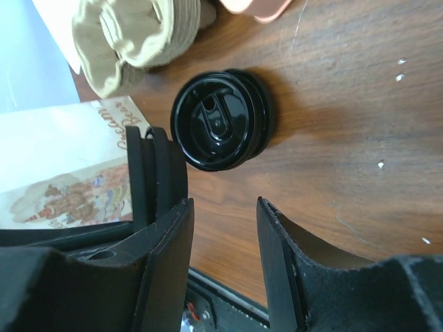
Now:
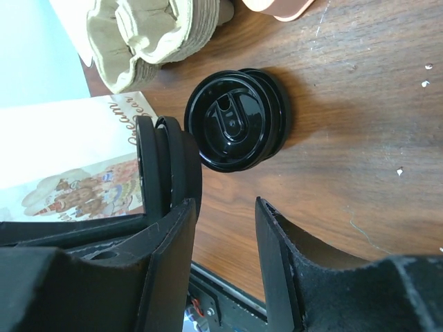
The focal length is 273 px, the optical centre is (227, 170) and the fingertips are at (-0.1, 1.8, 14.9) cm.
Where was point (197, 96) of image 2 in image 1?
[182, 98]
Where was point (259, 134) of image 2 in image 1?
[243, 133]
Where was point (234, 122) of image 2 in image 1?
[220, 121]
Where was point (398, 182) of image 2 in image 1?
[380, 175]
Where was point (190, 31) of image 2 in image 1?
[172, 33]
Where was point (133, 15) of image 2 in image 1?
[117, 19]
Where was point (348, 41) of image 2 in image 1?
[326, 38]
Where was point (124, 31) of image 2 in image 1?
[109, 35]
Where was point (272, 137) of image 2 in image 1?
[256, 135]
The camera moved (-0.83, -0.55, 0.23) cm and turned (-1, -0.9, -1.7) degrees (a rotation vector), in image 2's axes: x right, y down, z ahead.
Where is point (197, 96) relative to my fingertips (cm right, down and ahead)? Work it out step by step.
In image 1: (182, 98)
Lens distortion: small
With the camera's turn undone = (182, 98) rotated by (1, 0.9, 1.7) degrees = (188, 92)
Parallax in x = 188 − 197 = -9 px, too small to triangulate
Depth by eye ≈ 25.0 cm
Right of the camera = (x − centre x) × depth / focal length = (197 − 227) × 25.0 / 273 = -2.7 cm
Down from the camera = (y − centre y) × depth / focal length = (96 − 170) × 25.0 / 273 = -6.8 cm
Offset = (right, down, depth) − fingertips = (-2.7, -6.8, 25.0) − (-0.1, 1.8, 14.9) = (-2.6, -8.6, 10.1) cm
Is that point where the fingertips would close? no
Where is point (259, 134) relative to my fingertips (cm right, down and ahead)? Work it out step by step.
In image 1: (243, 133)
Lens distortion: small
With the camera's turn undone = (243, 133) rotated by (1, 0.9, 1.7) degrees = (249, 129)
Parallax in x = 249 − 259 = -10 px
Pixels from centre = 249 − 227 = 22 px
Depth = (focal length × move right − pixels from centre × move ahead) / parallax = (273 × (-0.83) − 22 × 0.23) / (-10) = (-226.59 − 5.06) / (-10) = -231.65 / (-10) = 23.2 cm
Right of the camera = (x − centre x) × depth / focal length = (259 − 227) × 23.2 / 273 = 2.7 cm
Down from the camera = (y − centre y) × depth / focal length = (134 − 170) × 23.2 / 273 = -3.1 cm
Offset = (right, down, depth) − fingertips = (2.7, -3.1, 23.2) − (-0.1, 1.8, 14.9) = (2.8, -4.9, 8.3) cm
Is that point where the fingertips would close? no
